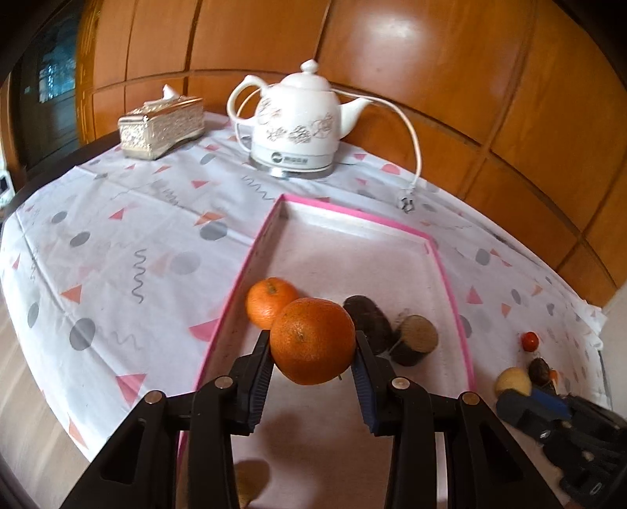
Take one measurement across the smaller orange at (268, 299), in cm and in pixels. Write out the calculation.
Physical size ≈ 3.7 cm
Edges: (249, 320), (286, 280)
Size in the image = √((286 − 249)² + (320 − 280)²) = 54 px
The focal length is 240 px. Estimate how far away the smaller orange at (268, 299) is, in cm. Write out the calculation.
Distance from the camera = focal length × physical size ÷ size in the image = 240 × 3.7 ÷ 54 = 16.4 cm
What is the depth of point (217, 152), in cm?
37.7
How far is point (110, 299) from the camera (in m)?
0.155
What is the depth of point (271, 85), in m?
0.294
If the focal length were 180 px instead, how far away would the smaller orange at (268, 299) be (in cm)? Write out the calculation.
Distance from the camera = focal length × physical size ÷ size in the image = 180 × 3.7 ÷ 54 = 12.3 cm
